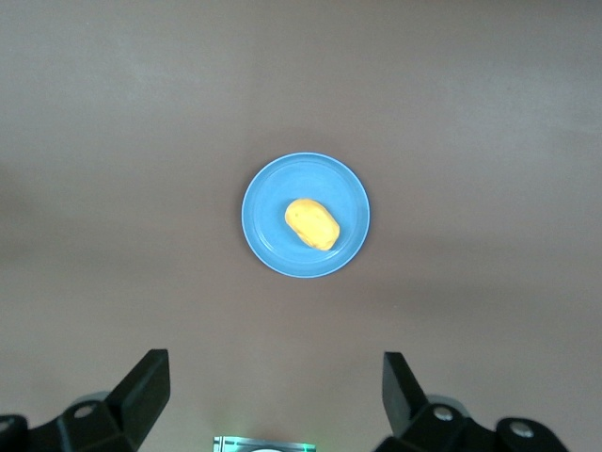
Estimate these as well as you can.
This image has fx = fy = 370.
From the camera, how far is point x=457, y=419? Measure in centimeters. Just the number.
10.2
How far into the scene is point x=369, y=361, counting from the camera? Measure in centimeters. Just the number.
64.4
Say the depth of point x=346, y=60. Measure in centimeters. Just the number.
53.3
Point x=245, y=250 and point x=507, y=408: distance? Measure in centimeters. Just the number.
56.0
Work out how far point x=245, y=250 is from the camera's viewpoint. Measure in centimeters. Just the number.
59.8
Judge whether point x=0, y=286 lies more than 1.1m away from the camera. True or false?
false
